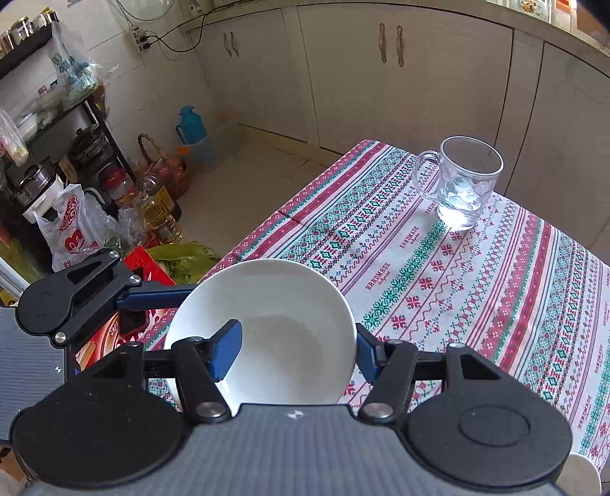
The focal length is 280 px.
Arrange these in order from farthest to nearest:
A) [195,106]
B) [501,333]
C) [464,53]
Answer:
[195,106] > [464,53] > [501,333]

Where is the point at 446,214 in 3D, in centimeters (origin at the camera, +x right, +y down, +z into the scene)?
(19.2, -6.0, 32.1)

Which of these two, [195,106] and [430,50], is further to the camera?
[195,106]

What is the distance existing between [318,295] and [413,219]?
255mm

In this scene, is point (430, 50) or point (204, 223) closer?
point (430, 50)

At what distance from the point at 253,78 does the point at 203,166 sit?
56.5 cm

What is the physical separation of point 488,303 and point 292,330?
23.5 centimetres

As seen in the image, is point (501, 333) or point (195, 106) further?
point (195, 106)

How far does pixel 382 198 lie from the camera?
0.378 metres

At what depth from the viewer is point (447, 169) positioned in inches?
10.76

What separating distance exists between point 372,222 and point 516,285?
0.204m

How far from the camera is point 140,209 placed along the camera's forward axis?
108.2 centimetres

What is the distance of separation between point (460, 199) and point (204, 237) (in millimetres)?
1092

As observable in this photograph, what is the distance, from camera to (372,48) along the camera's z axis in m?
0.706

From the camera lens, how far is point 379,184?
0.395m

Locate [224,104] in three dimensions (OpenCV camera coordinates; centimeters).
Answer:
(-43.1, -96.5, 151.6)

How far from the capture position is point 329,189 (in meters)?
0.406

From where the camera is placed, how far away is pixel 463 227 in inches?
12.56

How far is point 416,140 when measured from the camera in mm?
873

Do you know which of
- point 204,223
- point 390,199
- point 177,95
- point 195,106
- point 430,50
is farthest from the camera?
point 195,106

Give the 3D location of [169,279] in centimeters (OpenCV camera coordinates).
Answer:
(-25.6, 3.4, 53.8)

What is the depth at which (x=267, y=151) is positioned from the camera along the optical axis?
4.958 feet

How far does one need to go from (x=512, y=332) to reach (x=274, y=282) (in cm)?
26.2
